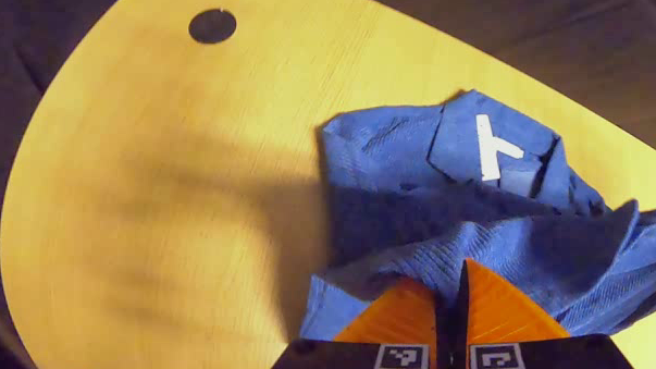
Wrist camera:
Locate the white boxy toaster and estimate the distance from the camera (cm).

The camera can't see the white boxy toaster from here.

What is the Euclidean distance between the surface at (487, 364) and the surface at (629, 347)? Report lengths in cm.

59.7 cm

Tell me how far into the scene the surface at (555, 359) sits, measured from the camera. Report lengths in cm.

6.3 cm

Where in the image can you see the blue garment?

(448, 200)

